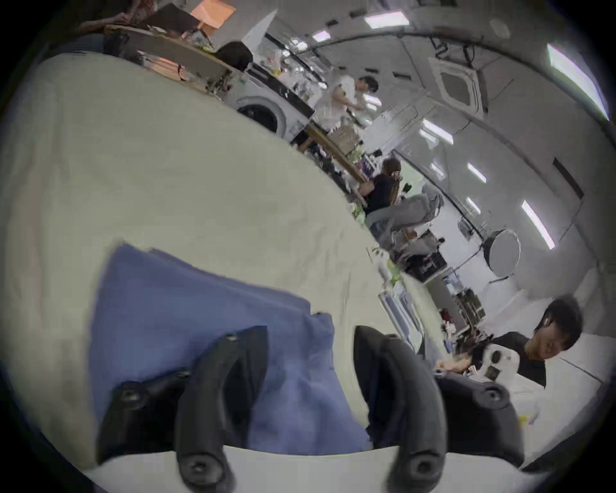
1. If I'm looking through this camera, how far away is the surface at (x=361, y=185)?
around 59.8 inches
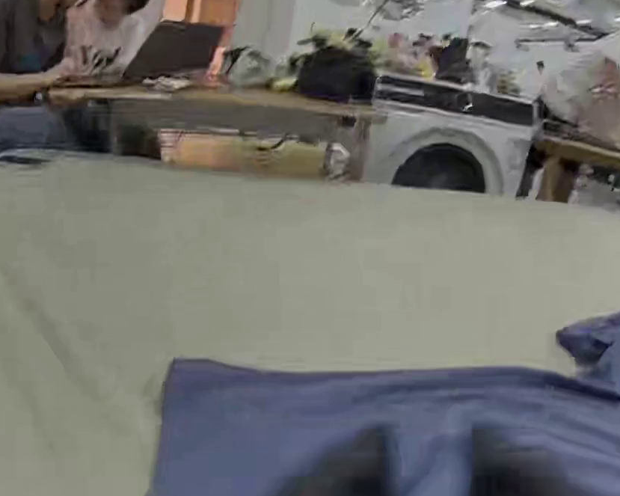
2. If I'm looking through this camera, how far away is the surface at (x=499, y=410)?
around 14.4 inches
